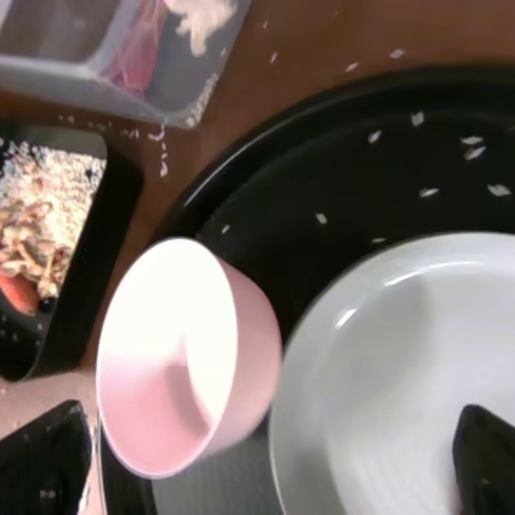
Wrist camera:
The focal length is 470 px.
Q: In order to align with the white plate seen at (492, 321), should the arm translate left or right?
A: right
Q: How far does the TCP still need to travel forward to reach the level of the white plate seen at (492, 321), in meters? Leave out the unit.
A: 0.111
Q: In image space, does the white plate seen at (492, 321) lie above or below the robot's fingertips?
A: above
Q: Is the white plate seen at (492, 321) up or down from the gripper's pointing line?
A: down
